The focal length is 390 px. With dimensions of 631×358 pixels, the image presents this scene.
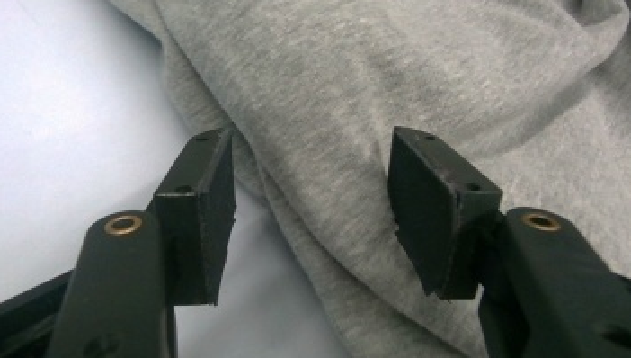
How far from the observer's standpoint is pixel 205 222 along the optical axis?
7.7 centimetres

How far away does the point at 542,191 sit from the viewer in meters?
0.144

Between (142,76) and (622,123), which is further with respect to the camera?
(622,123)

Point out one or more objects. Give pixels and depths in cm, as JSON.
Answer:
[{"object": "grey cloth", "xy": [414, 69], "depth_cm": 13.1}]

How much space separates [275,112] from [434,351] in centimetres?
7.4

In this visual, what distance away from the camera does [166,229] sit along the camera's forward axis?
0.075 metres

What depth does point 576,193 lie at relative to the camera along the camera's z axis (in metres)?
0.148

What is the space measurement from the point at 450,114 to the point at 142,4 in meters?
0.114

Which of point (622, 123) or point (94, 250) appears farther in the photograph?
point (622, 123)

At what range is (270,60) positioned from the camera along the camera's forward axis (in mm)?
110

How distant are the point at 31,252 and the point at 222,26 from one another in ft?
0.275

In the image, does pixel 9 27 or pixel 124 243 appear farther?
pixel 9 27

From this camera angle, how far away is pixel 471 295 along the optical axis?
0.085m

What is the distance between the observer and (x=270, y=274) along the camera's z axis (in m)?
0.117

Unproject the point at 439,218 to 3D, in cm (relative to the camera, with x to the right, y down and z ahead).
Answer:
(2.6, 0.8, 8.5)

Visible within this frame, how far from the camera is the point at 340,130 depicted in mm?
108

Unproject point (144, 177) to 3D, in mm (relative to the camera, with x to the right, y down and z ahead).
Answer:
(-54, -1, 120)

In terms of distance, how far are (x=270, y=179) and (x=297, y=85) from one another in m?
0.027
